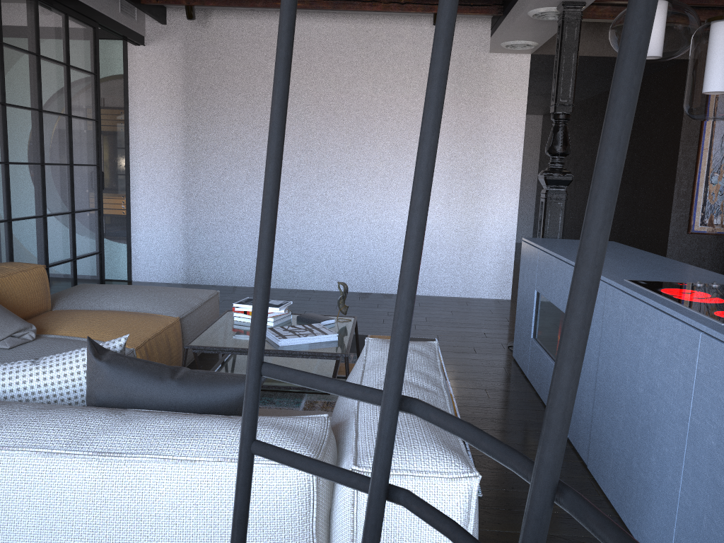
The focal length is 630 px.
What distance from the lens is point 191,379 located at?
159cm

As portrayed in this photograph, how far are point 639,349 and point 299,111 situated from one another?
472cm

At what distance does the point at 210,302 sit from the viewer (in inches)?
169

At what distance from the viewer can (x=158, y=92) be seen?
20.5ft

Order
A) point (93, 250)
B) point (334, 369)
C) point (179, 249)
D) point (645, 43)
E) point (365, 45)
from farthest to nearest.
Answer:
point (179, 249)
point (365, 45)
point (93, 250)
point (334, 369)
point (645, 43)

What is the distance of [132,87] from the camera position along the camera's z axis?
6.26m

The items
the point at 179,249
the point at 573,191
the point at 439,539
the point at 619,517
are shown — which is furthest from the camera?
the point at 573,191

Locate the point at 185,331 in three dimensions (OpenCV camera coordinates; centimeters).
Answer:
(-106, 33, 375)

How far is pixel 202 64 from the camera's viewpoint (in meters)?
6.19

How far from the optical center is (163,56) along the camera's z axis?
6197mm

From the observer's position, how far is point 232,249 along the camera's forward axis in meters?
6.48

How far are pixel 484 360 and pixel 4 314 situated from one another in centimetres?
286

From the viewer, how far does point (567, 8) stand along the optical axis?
4149 mm

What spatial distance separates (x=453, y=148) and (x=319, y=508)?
5307mm

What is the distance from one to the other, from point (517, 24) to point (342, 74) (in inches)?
74.4

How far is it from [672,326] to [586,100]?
8013mm

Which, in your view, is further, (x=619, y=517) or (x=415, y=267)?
(x=619, y=517)

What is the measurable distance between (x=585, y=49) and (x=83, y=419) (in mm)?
5925

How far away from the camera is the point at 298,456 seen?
442 mm

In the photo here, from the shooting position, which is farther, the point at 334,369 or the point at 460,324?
the point at 460,324

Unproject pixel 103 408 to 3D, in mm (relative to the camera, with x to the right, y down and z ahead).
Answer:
(-616, 316, 1493)

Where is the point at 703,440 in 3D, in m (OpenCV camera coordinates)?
(0.95, 0.46, 1.74)

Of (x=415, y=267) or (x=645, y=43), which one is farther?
(x=415, y=267)
